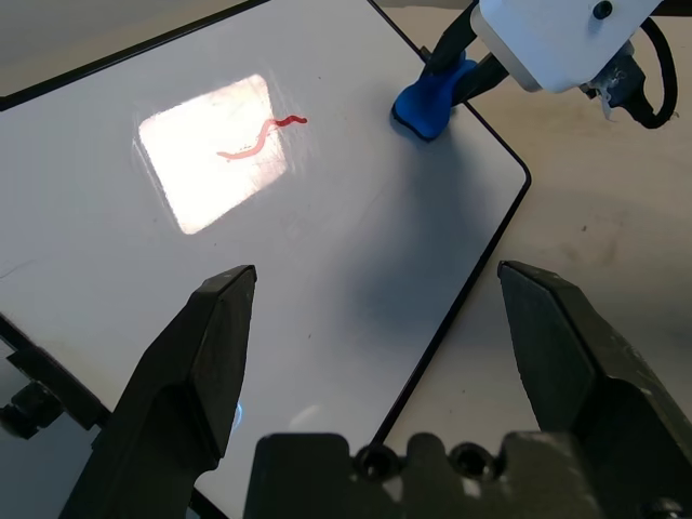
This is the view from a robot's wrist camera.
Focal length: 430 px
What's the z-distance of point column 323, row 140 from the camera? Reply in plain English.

It's about 23.7 cm away.

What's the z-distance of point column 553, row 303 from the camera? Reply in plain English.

It's about 9.0 cm away.

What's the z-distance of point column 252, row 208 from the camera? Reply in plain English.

It's about 20.4 cm away.

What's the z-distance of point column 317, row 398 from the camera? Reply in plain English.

It's about 18.3 cm away.

